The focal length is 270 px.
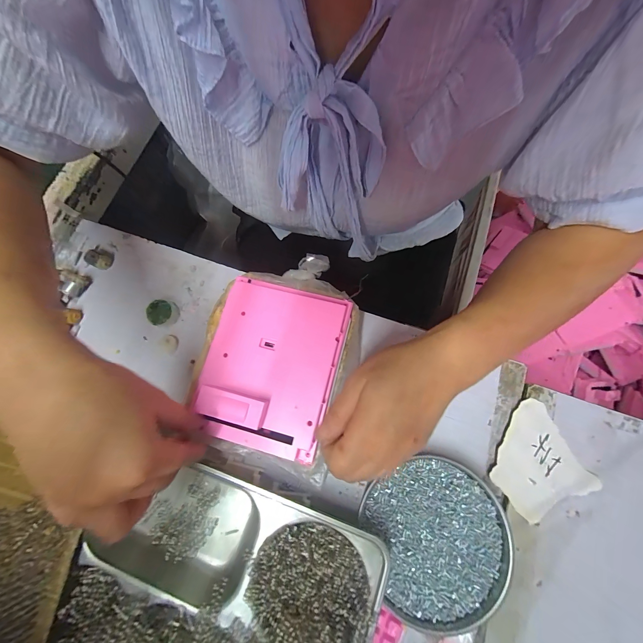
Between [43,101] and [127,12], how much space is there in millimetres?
86

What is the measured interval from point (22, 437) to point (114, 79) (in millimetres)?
249

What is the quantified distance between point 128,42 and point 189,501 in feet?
1.225

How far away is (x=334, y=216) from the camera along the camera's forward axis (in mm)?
288

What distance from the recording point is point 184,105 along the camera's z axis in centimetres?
20.0

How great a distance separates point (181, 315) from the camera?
0.343 metres

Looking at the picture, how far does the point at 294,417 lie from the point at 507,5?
0.299 m

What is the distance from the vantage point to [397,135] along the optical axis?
206mm

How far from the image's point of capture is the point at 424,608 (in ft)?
0.801

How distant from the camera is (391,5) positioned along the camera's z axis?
148mm

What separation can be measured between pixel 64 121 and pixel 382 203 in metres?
0.253

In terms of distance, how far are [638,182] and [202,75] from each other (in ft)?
0.990

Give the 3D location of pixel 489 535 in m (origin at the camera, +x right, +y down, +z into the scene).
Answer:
(0.158, 0.201, 0.258)

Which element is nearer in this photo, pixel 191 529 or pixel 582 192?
pixel 582 192

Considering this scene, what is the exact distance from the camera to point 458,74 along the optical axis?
169 mm

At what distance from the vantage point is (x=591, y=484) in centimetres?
26.8

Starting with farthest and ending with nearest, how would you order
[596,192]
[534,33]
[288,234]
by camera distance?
[288,234] > [596,192] > [534,33]

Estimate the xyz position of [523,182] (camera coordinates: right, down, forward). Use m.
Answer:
(0.166, -0.114, 0.226)

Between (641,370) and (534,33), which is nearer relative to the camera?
(534,33)

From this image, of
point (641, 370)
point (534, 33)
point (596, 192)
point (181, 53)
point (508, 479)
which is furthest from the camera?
point (641, 370)

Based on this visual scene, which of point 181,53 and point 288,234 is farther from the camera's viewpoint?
point 288,234

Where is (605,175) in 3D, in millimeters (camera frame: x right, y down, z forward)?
(195, -101, 189)

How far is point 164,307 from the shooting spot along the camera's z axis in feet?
1.078
